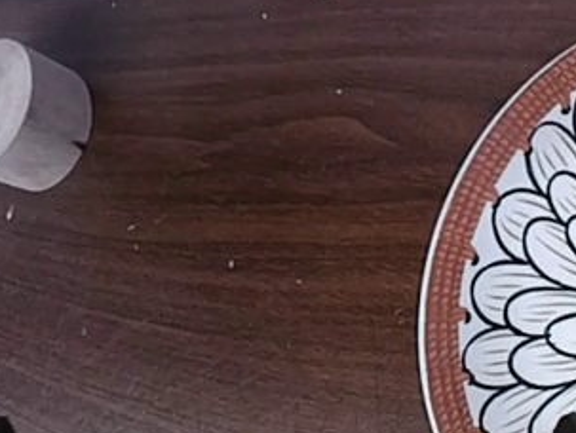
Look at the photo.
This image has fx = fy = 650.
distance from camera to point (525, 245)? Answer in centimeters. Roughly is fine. about 22 cm
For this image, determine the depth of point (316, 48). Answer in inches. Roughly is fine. about 11 in
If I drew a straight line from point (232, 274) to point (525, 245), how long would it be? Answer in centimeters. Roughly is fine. about 13 cm
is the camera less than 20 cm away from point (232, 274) no
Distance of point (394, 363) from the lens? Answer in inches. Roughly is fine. about 10 in
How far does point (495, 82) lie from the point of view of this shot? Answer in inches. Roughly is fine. about 10 in
